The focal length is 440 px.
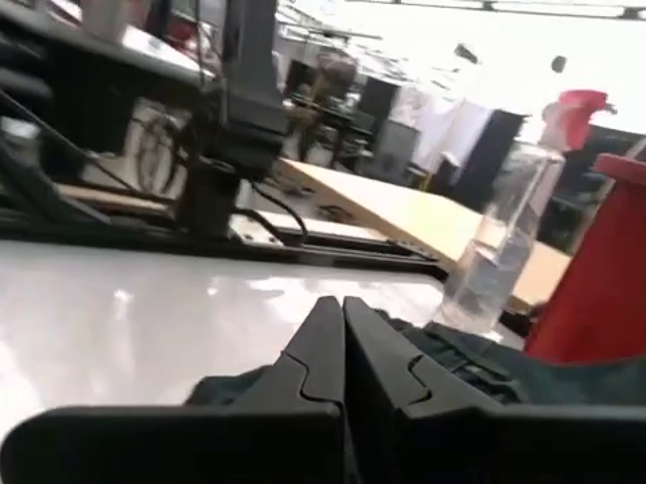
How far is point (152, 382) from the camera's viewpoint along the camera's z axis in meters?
0.251

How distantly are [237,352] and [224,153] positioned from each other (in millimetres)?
186

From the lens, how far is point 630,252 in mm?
384

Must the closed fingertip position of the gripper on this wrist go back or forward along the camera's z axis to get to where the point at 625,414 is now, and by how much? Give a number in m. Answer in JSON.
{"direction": "back", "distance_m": 0.072}

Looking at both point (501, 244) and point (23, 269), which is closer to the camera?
point (23, 269)

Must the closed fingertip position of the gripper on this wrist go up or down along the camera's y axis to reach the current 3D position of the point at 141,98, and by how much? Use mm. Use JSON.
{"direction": "up", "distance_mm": 242}

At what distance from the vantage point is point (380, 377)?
6.9 centimetres

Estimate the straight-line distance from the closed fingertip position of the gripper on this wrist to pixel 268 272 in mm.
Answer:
355

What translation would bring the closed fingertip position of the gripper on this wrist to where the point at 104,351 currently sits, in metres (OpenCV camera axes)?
(-0.138, 0.049, 0.150)

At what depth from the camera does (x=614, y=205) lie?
390 mm

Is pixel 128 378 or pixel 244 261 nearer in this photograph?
pixel 128 378

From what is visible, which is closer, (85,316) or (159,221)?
(85,316)

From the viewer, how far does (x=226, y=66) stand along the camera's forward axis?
0.396m

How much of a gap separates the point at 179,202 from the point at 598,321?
407 mm

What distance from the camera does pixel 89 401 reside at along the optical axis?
0.220m

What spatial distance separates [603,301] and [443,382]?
1.335 ft

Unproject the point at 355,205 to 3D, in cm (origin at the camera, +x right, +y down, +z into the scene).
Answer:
(6.6, -7.6, 90.6)

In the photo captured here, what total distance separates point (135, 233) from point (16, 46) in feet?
1.379

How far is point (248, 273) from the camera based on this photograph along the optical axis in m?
0.437

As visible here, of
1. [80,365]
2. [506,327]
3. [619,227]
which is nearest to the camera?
[80,365]

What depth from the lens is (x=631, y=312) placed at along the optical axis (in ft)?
1.264

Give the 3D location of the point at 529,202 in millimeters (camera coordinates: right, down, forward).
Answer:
(212, -41, 463)

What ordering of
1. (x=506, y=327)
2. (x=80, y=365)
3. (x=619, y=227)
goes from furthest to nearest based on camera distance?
(x=506, y=327), (x=619, y=227), (x=80, y=365)

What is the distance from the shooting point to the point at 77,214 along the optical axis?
0.358 metres

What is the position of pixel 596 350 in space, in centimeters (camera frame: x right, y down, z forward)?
(24.6, 9.8, 40.6)

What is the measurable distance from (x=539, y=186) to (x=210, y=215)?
0.335 metres

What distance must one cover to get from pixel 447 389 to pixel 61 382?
233mm
